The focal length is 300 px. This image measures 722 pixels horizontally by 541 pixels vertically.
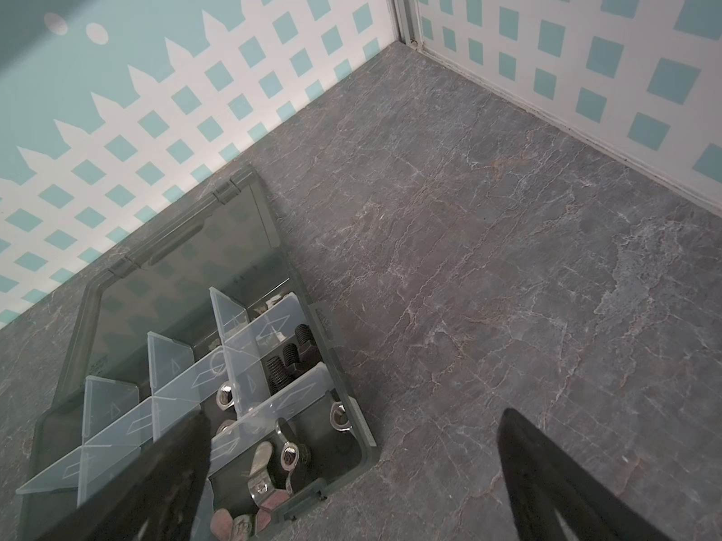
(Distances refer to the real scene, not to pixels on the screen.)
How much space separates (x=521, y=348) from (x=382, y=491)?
14.2 centimetres

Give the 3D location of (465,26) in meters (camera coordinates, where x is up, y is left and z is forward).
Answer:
(0.316, -0.143, 0.410)

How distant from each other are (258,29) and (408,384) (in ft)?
1.604

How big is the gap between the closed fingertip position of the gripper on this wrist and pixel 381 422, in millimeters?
163

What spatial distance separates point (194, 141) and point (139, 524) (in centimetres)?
53.9

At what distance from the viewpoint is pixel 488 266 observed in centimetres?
27.2

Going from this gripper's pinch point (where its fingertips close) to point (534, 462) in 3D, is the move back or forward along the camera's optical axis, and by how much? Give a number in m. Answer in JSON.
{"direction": "back", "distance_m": 0.017}

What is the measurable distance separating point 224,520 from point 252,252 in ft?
0.814

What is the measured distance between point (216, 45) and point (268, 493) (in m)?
0.512

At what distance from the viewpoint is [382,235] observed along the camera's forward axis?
323mm

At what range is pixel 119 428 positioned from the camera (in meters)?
0.266

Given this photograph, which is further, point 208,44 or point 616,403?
point 208,44

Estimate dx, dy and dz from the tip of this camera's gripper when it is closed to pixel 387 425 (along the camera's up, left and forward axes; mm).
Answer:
(-66, -24, 146)

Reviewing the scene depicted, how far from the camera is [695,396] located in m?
0.193

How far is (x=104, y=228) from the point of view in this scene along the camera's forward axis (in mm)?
508

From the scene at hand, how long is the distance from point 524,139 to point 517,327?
0.193 m

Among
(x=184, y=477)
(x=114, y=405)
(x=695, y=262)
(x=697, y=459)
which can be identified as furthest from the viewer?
(x=114, y=405)

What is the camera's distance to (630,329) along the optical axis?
218 mm

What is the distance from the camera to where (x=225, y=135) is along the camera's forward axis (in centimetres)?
50.0

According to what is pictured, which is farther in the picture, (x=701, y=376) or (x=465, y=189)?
(x=465, y=189)

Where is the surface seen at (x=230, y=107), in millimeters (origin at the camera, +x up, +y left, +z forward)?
(247, 211, 476)

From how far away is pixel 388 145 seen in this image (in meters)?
0.381

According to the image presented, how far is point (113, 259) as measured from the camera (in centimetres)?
47.6

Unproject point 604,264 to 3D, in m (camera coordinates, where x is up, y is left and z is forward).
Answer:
(0.005, -0.190, 0.242)

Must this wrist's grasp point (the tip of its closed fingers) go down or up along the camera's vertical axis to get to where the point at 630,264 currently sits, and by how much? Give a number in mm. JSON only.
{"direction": "up", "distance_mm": 52}

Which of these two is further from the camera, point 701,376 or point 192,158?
point 192,158

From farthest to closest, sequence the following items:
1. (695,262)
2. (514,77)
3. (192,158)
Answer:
(192,158) → (514,77) → (695,262)
